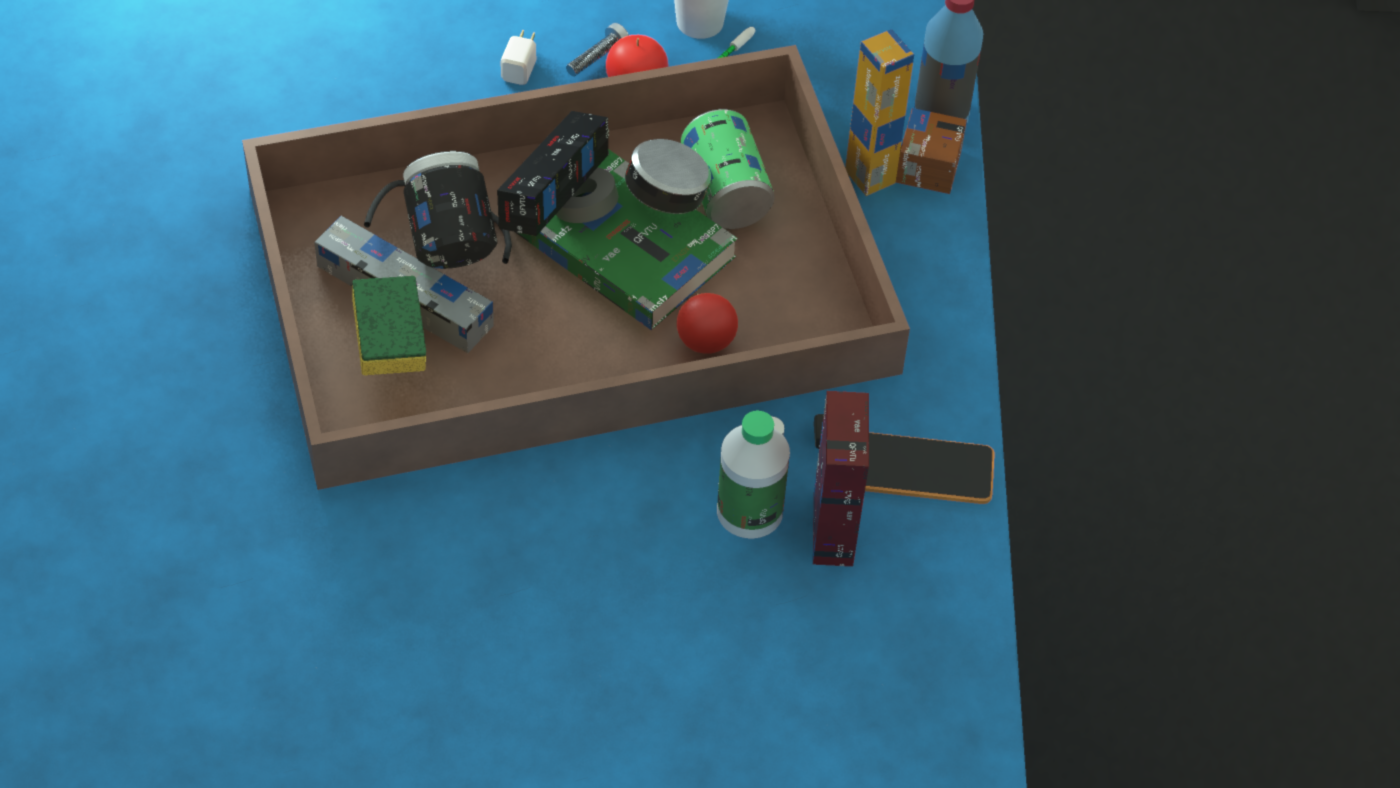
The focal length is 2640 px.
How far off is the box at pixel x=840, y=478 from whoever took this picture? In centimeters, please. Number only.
242
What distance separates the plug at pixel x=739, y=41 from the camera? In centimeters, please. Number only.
294
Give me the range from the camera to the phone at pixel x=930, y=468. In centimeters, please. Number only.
260
